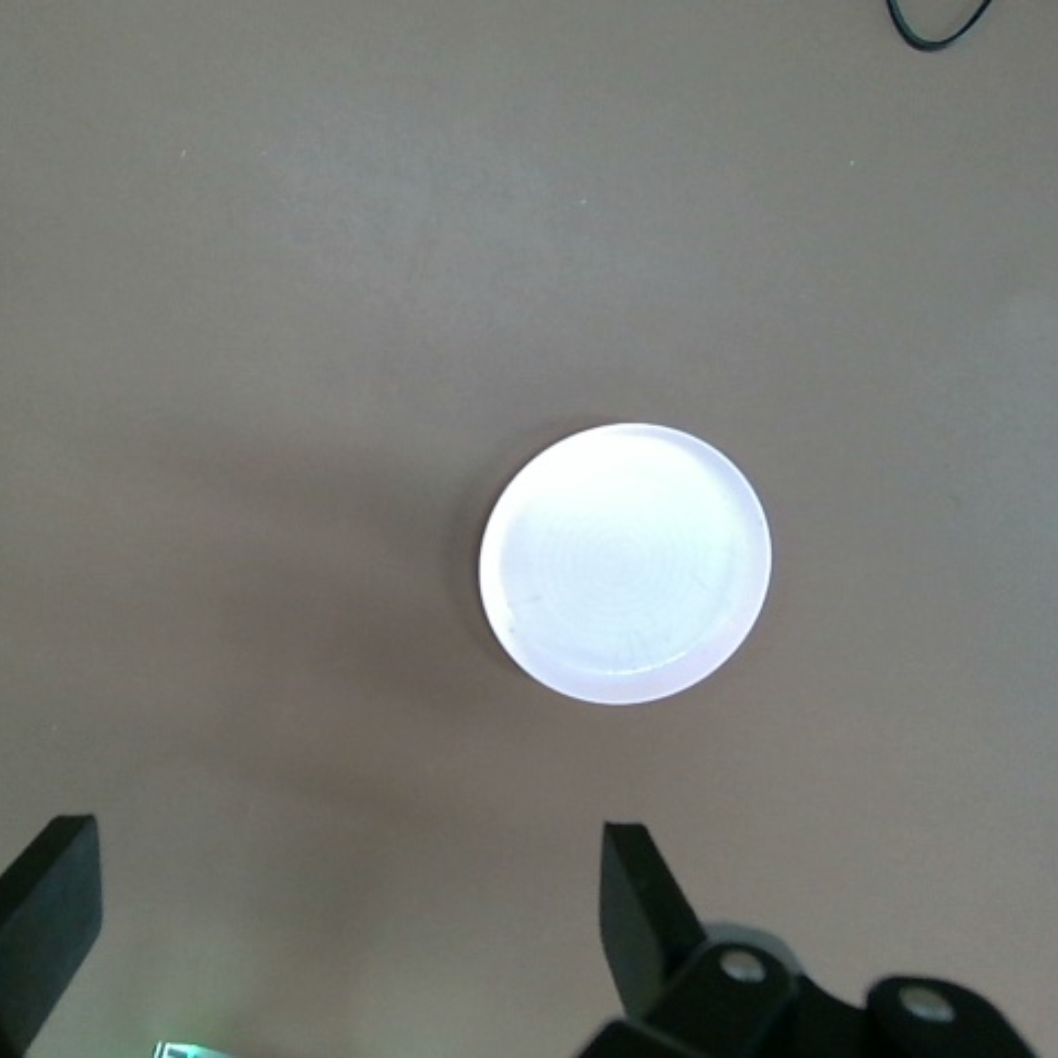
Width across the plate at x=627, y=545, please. About 18.5 cm
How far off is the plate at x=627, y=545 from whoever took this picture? About 55.7 cm
